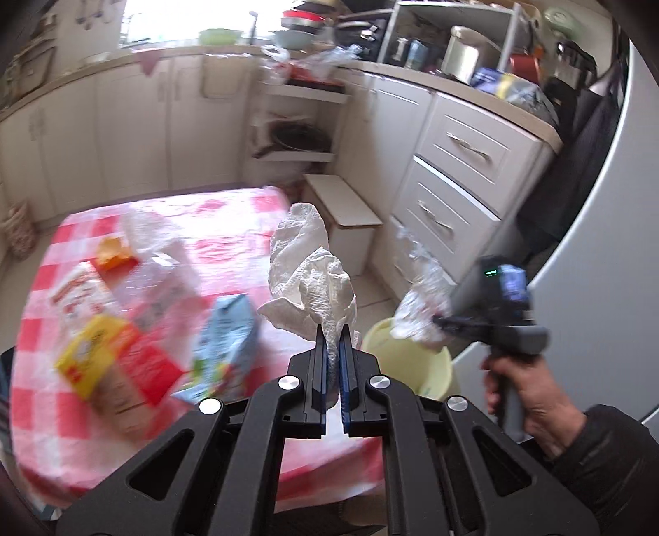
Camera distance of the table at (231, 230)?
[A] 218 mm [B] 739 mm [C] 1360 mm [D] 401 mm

D

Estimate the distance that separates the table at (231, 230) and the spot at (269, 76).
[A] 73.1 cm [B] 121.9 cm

A

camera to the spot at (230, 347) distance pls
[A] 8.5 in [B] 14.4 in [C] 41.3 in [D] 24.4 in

A

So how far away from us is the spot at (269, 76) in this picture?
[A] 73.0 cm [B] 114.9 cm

A

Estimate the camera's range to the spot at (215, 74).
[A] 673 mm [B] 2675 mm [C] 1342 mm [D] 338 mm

A

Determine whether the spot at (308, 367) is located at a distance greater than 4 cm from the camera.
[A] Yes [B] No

A

